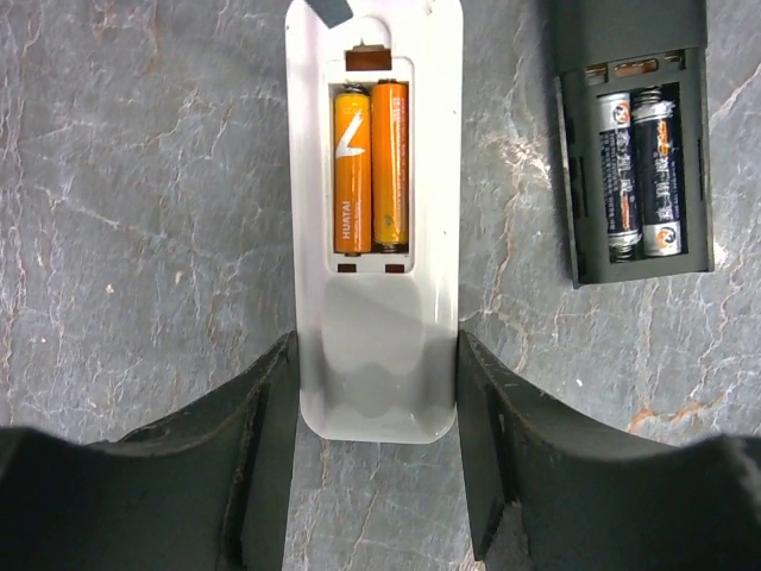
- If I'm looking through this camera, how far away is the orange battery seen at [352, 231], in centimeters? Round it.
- About 13 cm
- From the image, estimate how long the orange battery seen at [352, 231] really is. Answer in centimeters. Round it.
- About 5 cm
